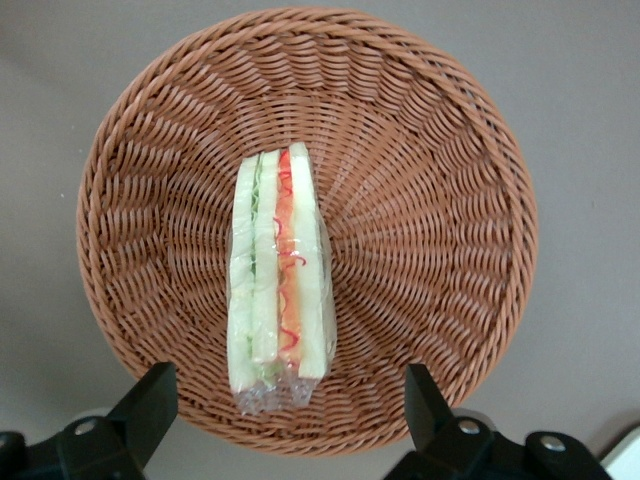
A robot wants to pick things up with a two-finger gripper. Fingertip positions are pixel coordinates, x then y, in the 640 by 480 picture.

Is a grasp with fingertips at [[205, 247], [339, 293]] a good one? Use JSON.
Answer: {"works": false, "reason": "slips"}

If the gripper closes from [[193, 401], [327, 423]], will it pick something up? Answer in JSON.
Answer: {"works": false, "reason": "misses"}

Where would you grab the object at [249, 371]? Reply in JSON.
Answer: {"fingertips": [[203, 311], [356, 305]]}

